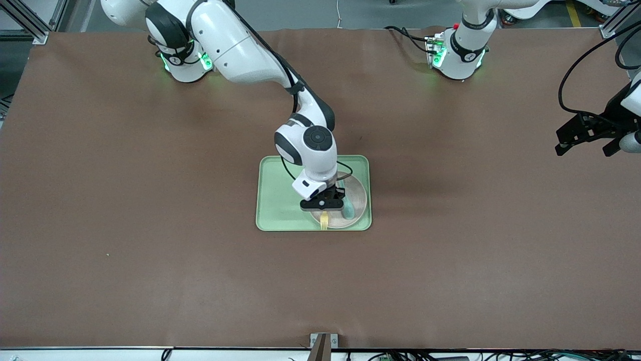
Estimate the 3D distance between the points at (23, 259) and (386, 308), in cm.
116.5
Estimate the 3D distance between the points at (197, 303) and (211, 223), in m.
0.250
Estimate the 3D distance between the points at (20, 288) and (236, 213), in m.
0.694
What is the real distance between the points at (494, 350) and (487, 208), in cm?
42.8
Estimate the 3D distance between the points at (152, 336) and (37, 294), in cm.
39.8
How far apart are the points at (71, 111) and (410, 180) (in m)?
1.300
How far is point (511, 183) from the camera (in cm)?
113.0
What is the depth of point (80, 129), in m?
1.238
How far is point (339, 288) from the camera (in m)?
1.021
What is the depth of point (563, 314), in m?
0.979
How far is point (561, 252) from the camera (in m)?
1.044
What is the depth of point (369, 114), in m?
1.241
